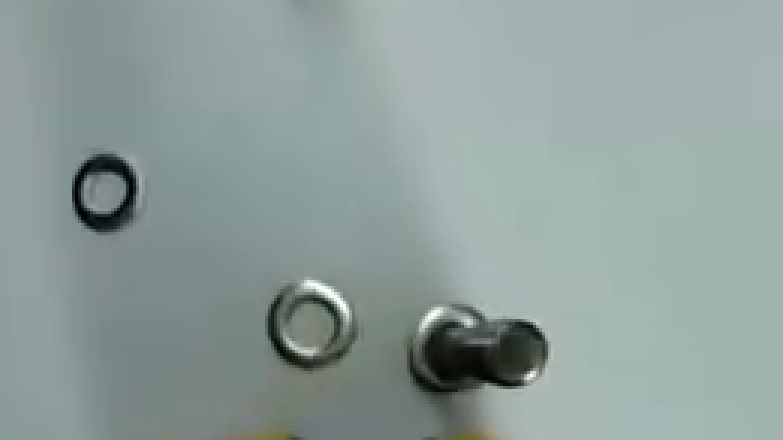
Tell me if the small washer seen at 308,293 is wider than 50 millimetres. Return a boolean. false
